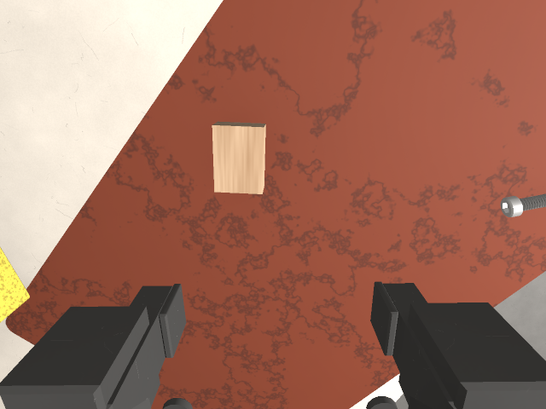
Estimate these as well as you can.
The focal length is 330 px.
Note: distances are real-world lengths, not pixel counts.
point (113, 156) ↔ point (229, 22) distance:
4.2 in
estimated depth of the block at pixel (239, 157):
7.3 in
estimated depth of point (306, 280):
9.1 in
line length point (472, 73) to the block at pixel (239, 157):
5.4 in
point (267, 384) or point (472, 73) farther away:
Point (267, 384)
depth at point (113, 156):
8.1 in
